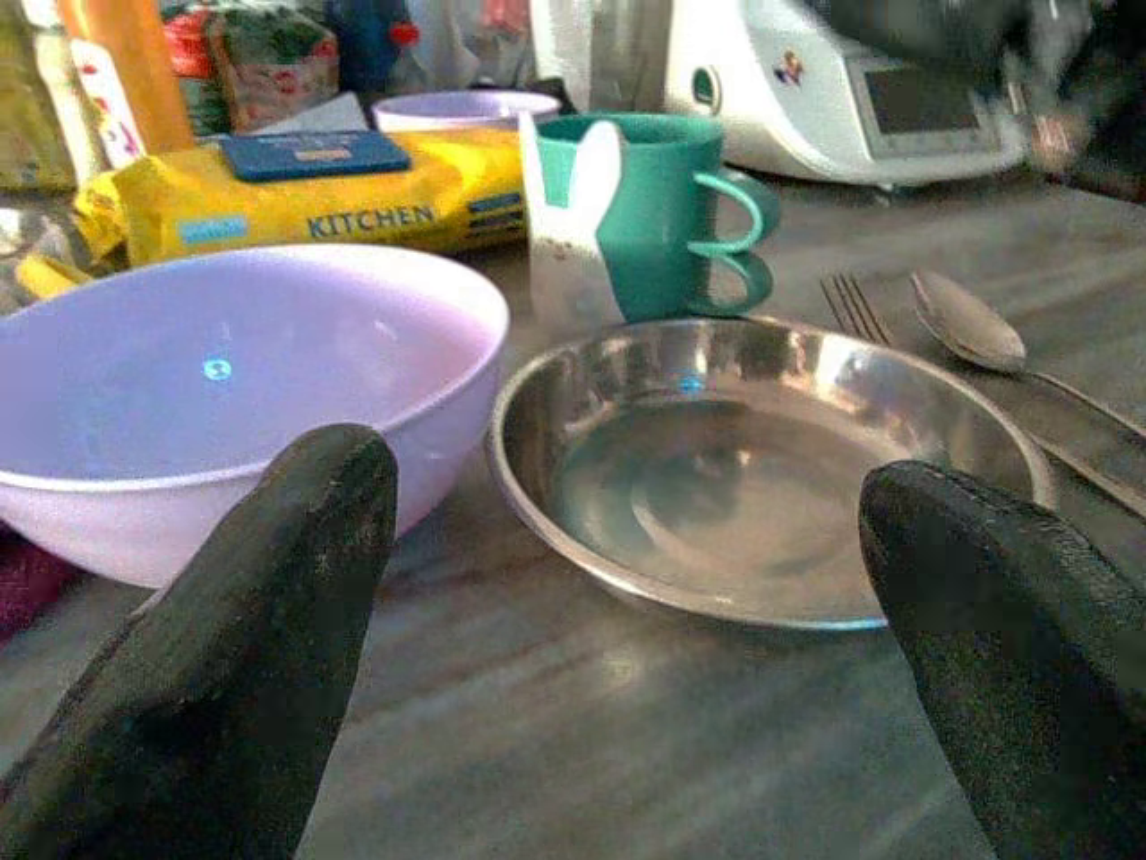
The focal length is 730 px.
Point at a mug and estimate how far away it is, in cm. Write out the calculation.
Pixel: (622, 187)
Endpoints: (528, 226), (778, 209)
Apparent size = √((778 − 528)² + (226 − 209)²) = 251 px
Real size ≈ 9.6 cm
Distance from the camera = focal length × real size ÷ apparent size = 730 × 9.6 ÷ 251 = 27.9 cm
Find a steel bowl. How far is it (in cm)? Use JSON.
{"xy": [690, 457], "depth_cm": 23.6}
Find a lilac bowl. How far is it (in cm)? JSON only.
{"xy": [169, 377], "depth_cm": 21.3}
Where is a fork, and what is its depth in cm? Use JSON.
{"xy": [846, 296], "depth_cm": 37.3}
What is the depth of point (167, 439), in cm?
20.4
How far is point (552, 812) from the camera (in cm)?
14.4
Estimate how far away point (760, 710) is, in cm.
16.4
